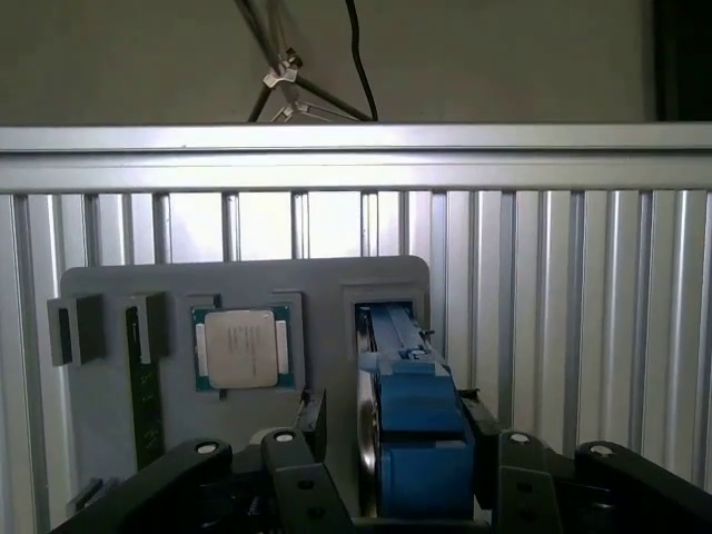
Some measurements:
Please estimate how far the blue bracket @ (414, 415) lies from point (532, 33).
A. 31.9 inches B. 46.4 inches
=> B
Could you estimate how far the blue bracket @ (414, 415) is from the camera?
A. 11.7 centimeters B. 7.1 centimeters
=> A
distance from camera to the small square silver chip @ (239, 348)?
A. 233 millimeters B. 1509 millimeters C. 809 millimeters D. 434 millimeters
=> A
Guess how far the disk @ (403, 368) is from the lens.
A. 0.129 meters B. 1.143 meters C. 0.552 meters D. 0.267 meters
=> A
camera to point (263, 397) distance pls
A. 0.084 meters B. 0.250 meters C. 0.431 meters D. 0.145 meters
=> B
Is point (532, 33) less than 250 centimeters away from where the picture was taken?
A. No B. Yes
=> B
